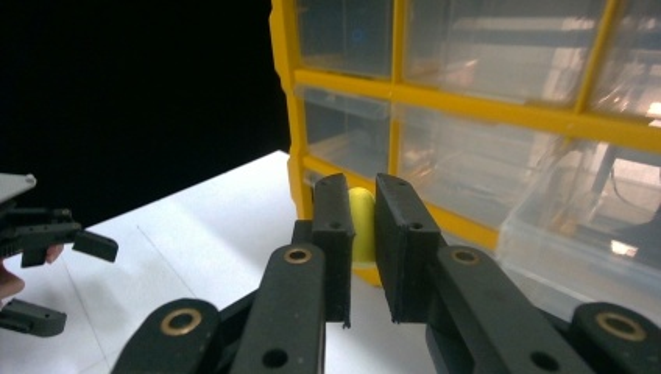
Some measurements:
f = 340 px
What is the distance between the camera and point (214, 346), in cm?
Around 5.6 centimeters
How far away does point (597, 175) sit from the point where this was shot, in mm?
Around 186 millimeters
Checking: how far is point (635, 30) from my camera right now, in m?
Around 0.156 meters
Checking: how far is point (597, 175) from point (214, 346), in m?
Around 0.215 meters
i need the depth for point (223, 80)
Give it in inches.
Around 43.1 inches
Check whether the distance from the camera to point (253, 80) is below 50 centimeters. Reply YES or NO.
NO
